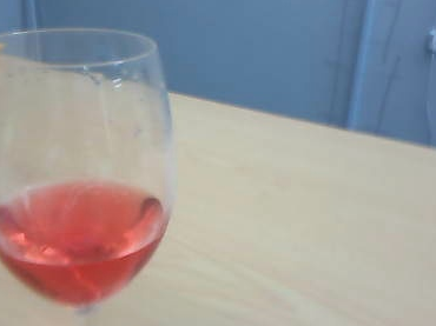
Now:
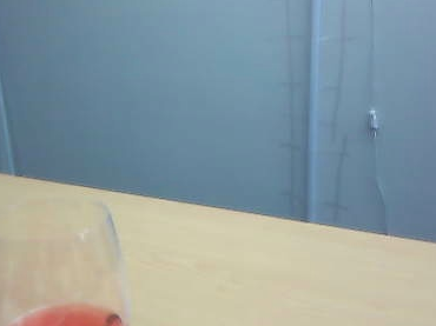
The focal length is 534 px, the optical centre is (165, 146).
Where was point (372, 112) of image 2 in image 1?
[433, 33]
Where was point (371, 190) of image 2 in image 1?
[418, 118]
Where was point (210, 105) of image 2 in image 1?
[252, 14]
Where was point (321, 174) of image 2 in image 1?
[364, 98]
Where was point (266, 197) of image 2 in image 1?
[302, 118]
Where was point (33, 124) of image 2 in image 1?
[63, 23]
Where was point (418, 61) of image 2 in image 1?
out of view
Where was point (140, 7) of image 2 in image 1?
out of view
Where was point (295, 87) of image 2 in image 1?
out of view
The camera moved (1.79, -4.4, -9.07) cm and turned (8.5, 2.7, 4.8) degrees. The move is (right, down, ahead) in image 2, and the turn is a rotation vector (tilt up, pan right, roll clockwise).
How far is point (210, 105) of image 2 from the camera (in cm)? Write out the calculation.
Match in image 1: (252, 14)
Lens distortion: small
Without the rotation = (252, 14) rotated by (-8.5, -2.7, -4.8) degrees = (217, 91)
Shift in y = 91 - 105 = -14 px
Pixels from centre = 91 - 146 = -55 px
Depth = (focal length * move down - pixels from centre * move ahead) / shift = (534 * (-4.4) - (-55) * (-9.07)) / (-14) = (-2349.6 - 498.85) / (-14) = -2848.45 / (-14) = 203.5 cm
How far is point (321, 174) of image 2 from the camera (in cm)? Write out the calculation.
Match in image 1: (364, 98)
Lens distortion: small
Without the rotation = (364, 98) rotated by (-8.5, -2.7, -4.8) degrees = (334, 162)
Shift in x = 334 - 321 = 13 px
Pixels from centre = 334 - 165 = 169 px
Depth = (focal length * move right - pixels from centre * move ahead) / shift = (534 * 1.79 - 169 * (-9.07)) / 13 = (955.86 - (-1532.83)) / 13 = 2488.69 / 13 = 191.4 cm
